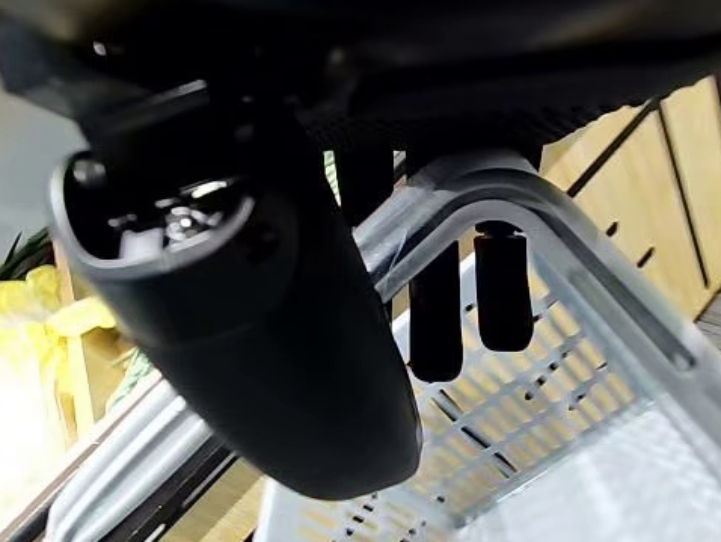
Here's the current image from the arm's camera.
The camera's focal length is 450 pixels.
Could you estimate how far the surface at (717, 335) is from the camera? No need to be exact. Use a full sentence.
As far as I can tell, the surface at (717, 335) is 75 cm from the camera.

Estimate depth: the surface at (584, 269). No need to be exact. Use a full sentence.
In this image, the depth of the surface at (584, 269) is roughly 9 cm.

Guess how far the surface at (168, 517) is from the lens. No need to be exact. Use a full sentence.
Relative to the camera, the surface at (168, 517) sits at a depth of 37 cm.

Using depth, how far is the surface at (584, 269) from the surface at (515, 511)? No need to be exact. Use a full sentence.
A string stretched from the surface at (584, 269) to the surface at (515, 511) would measure 36 cm.

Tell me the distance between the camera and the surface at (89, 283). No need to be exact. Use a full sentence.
Looking through the camera, the surface at (89, 283) is about 6 cm away.

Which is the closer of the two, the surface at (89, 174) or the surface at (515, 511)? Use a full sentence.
Comparing how far the surface at (89, 174) and the surface at (515, 511) are from the camera, the nearer is the surface at (89, 174).

